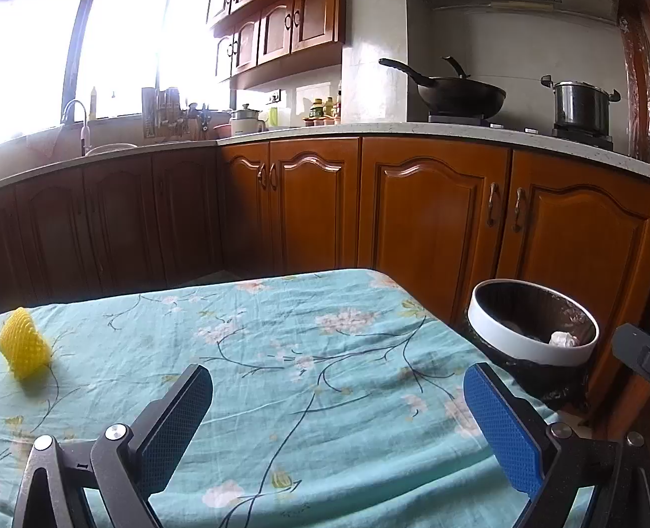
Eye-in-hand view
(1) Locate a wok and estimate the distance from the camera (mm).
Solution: (453, 91), 812mm
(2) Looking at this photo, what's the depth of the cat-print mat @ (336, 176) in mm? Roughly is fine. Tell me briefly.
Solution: This photo doesn't show any cat-print mat.
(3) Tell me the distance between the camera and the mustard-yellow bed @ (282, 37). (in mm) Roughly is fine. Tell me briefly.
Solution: I can't spot any mustard-yellow bed.
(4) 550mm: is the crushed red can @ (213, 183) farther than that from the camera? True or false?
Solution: I can't spot any crushed red can.
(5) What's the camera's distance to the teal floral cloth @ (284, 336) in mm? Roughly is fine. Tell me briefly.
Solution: I'd say 362mm.
